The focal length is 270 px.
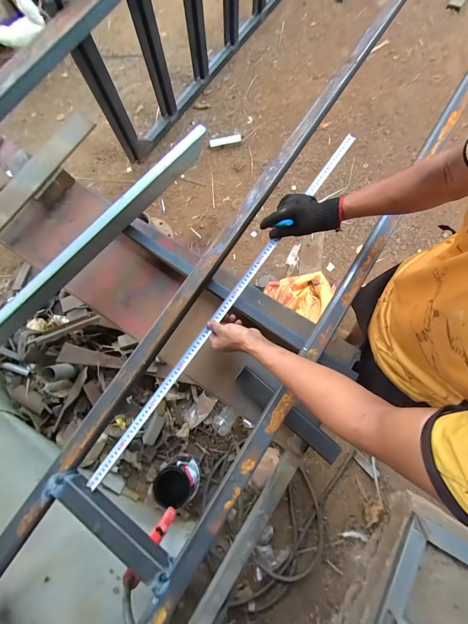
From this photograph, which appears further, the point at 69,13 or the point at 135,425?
the point at 69,13

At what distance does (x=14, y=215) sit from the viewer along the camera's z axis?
0.754 metres

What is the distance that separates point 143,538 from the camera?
574 mm

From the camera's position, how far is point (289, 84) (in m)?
1.831

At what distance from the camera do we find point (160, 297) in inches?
29.92

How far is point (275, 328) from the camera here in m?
0.623

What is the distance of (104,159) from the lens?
5.653ft

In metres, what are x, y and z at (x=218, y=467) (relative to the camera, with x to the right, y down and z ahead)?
(-0.068, 0.724, 1.315)

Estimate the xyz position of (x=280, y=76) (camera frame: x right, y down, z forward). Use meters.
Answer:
(0.350, -1.753, 1.828)

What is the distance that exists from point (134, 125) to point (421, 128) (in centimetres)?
191.7

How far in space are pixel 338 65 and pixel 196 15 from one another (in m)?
1.123

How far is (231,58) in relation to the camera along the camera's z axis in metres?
1.880

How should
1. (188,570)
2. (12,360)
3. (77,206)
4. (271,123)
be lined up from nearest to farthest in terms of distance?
(188,570), (77,206), (12,360), (271,123)

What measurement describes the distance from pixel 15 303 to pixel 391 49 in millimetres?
2737

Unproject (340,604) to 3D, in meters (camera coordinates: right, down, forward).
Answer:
(0.441, 1.193, 1.166)

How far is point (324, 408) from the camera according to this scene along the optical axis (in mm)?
401

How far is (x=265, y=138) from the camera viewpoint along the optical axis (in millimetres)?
1723

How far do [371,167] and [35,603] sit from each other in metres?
2.271

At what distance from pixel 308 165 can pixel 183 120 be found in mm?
965

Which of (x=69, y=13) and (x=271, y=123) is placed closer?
(x=69, y=13)

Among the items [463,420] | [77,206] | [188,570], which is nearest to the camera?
[463,420]

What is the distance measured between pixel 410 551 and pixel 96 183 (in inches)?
93.63

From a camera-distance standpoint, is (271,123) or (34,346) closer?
(34,346)
